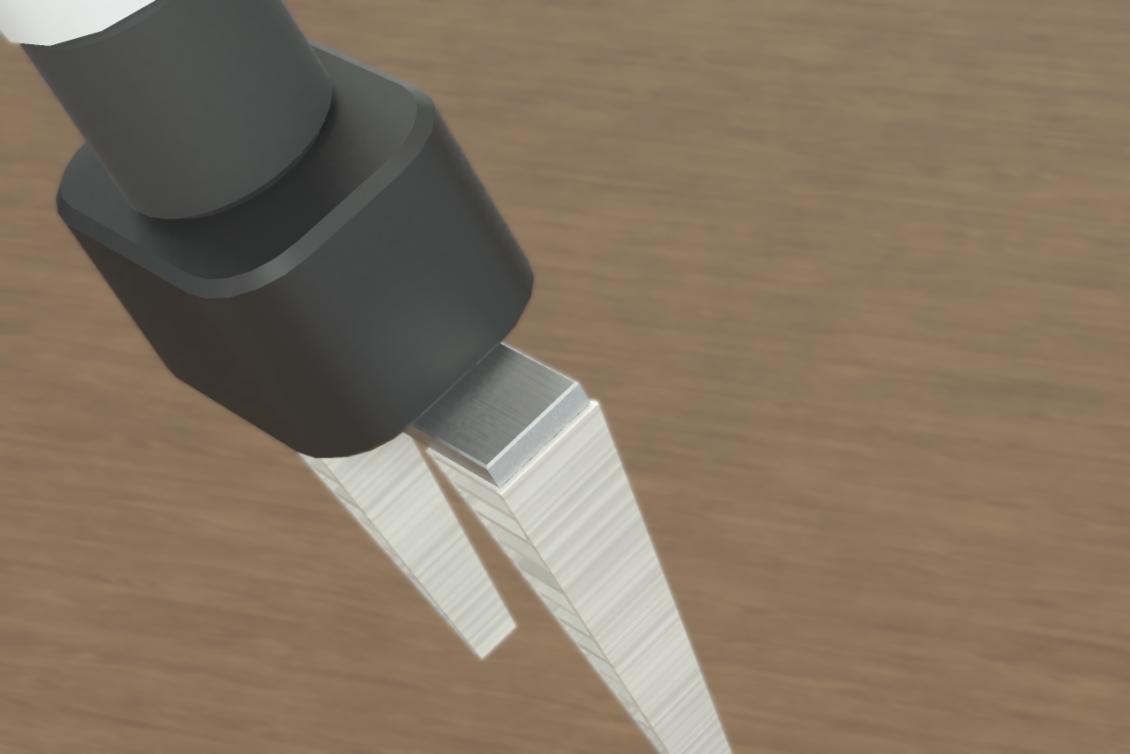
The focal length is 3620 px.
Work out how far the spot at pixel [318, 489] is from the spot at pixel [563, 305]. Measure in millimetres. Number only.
310
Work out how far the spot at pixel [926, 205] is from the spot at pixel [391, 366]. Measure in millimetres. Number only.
2408
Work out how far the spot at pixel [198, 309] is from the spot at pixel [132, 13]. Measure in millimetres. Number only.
57
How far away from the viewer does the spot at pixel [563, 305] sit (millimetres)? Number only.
2957
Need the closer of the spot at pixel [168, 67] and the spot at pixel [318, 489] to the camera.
spot at pixel [168, 67]
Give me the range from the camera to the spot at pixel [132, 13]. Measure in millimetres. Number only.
631
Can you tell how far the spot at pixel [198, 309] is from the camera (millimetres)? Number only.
653
